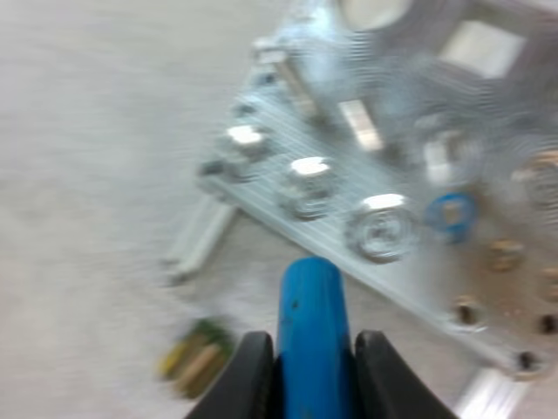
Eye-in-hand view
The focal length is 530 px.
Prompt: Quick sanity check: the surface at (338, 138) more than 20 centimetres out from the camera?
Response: Yes.

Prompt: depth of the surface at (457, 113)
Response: 30.9 centimetres.

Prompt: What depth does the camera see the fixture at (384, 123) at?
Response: 32.4 centimetres.

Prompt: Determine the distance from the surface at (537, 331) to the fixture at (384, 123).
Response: 14.3 centimetres.

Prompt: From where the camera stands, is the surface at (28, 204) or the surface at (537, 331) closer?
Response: The surface at (537, 331).

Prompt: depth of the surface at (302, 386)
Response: 9.5 centimetres.

